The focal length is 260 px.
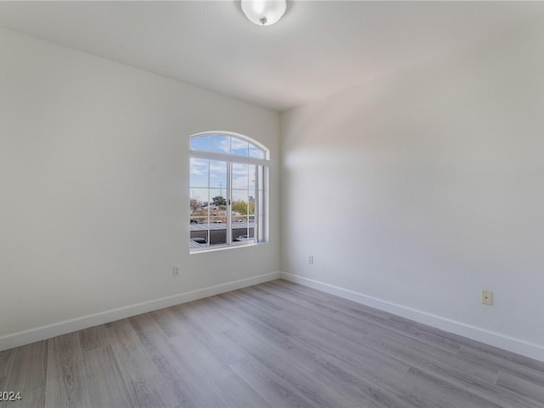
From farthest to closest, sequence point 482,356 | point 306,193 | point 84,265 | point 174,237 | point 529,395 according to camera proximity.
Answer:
point 306,193
point 174,237
point 84,265
point 482,356
point 529,395

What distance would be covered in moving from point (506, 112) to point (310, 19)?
1792 mm

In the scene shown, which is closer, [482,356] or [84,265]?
[482,356]

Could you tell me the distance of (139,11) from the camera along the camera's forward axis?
79.9 inches

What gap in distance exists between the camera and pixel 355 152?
326 centimetres

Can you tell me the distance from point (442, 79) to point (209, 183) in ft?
9.35

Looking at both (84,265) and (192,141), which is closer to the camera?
(84,265)

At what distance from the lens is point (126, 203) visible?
282 centimetres

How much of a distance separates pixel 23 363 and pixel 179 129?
8.31 ft

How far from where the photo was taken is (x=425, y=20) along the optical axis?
2.07m

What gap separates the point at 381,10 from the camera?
1.97m

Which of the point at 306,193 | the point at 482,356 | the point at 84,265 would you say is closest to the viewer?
the point at 482,356

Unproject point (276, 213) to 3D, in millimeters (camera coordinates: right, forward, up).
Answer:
(70, 4254, -147)

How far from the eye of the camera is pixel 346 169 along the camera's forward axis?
3.36m

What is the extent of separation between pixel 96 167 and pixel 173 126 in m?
0.95

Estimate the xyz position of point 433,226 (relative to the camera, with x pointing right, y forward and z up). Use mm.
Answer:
(1595, 2596, -222)

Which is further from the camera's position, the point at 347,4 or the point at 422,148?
the point at 422,148

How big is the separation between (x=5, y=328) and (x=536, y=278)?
4.32 m

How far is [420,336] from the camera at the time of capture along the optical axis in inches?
94.7

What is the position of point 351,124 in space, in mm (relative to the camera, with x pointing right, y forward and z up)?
(994, 3311, 994)

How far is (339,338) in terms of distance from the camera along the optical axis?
238 cm

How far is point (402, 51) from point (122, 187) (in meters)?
3.11

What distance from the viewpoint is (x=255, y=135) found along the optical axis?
156 inches
